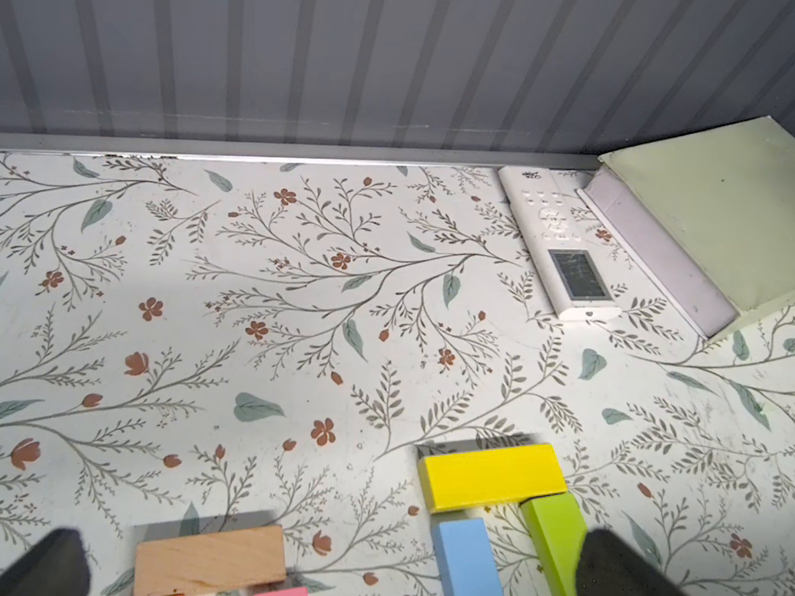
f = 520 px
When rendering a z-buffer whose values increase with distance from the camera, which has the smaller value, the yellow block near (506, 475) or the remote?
The yellow block
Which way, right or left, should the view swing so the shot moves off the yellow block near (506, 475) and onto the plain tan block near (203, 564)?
Left
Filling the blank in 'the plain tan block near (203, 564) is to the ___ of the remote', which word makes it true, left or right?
Left
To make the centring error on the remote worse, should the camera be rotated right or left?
Left
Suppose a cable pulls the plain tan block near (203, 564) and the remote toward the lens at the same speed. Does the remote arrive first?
No
